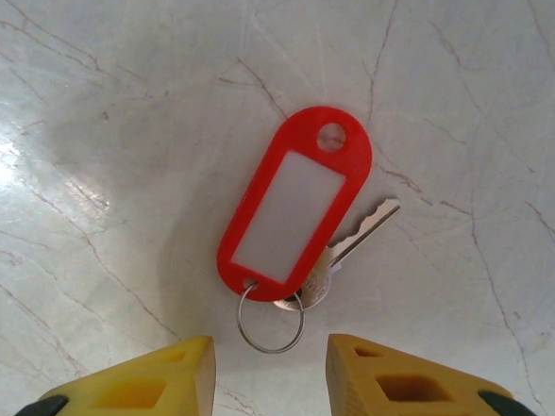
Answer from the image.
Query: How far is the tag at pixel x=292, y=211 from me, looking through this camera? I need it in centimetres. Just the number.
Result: 8.7
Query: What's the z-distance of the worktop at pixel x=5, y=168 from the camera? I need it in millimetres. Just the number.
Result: 72
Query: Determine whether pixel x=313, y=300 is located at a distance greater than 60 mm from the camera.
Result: yes
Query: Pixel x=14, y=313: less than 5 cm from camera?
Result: no
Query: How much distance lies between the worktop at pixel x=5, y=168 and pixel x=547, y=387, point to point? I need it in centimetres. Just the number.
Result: 17.6
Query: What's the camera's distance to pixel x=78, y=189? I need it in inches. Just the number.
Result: 3.0
